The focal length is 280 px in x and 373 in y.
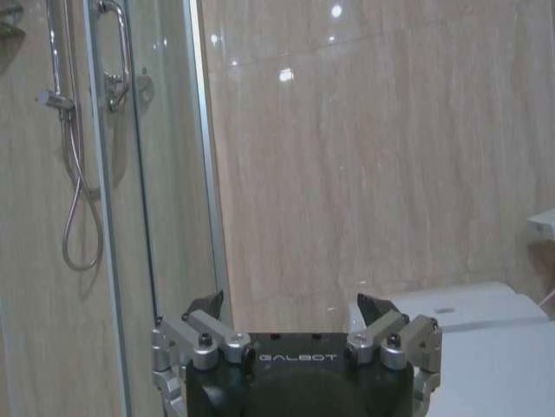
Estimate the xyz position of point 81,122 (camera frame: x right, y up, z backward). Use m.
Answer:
(-0.643, 0.223, -0.936)

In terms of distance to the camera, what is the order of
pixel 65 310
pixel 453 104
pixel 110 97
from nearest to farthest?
1. pixel 110 97
2. pixel 453 104
3. pixel 65 310

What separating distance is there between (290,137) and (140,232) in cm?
51.7

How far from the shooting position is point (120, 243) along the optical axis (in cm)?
48.1

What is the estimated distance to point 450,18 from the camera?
840mm

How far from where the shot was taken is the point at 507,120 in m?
0.80

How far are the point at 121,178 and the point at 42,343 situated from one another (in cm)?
80.0

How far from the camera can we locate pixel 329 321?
0.84 meters

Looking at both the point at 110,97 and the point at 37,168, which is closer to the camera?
the point at 110,97

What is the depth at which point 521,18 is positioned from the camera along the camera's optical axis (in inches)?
31.66

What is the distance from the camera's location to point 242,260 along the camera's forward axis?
0.88 metres

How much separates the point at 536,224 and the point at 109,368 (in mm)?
1340

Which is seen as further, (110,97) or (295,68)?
(295,68)

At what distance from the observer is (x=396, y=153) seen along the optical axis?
2.787 feet

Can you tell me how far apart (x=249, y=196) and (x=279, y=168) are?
0.12 metres

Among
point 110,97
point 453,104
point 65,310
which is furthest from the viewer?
point 65,310

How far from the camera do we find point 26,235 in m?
0.99

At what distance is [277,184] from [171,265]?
1.277ft

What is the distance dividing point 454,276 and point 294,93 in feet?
2.07

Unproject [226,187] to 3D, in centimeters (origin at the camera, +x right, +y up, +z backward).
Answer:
(-15.9, 5.9, -90.4)

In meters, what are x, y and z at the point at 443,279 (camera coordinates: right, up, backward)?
(0.489, -0.147, -0.813)

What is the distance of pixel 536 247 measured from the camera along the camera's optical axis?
766 mm

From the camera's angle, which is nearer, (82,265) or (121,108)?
(121,108)
